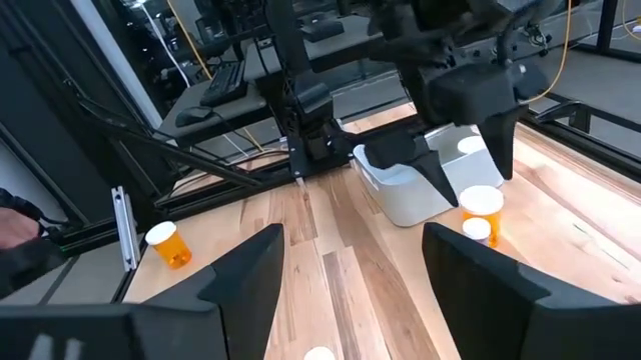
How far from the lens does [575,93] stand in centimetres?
219.8

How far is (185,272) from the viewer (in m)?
0.502

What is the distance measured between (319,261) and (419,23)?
30.7 cm

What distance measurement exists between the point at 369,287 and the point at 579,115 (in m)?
0.446

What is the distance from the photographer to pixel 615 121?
1797 mm

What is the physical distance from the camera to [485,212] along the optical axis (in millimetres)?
348

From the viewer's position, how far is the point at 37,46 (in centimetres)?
46.8

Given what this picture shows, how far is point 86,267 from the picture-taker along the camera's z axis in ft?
1.945

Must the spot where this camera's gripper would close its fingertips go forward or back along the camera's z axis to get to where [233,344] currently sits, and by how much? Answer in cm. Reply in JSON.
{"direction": "back", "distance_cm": 4.5}

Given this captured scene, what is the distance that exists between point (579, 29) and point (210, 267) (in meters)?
3.951

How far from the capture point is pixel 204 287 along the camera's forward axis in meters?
0.064

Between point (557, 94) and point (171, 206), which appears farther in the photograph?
point (557, 94)

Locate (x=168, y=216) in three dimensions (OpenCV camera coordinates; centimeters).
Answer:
(-31.2, 7.0, 63.4)

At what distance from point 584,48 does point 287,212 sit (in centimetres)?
341.2

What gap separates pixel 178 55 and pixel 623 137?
11.653 ft

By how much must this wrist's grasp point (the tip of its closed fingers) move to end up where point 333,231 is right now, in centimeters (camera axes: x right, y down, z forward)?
(-0.2, 5.7, 37.4)

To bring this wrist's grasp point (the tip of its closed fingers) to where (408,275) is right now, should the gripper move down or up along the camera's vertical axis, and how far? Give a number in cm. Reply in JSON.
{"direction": "down", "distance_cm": 9.3}

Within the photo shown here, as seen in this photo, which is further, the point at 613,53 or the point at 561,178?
the point at 613,53

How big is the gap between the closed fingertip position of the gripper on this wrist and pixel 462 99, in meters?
0.205

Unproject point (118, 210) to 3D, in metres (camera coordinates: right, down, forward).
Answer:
(-0.373, 0.053, 0.575)

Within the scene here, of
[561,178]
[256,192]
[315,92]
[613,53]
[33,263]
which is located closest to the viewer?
[33,263]

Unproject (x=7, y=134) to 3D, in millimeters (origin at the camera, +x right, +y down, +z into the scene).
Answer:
(-2117, -307, 2126)

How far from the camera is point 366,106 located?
297.5 centimetres

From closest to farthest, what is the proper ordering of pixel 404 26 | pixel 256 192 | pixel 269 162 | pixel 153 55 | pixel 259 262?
pixel 259 262, pixel 404 26, pixel 256 192, pixel 269 162, pixel 153 55

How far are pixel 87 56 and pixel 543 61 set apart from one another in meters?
3.744

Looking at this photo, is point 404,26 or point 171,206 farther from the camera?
point 171,206

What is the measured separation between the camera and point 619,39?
268.8 centimetres
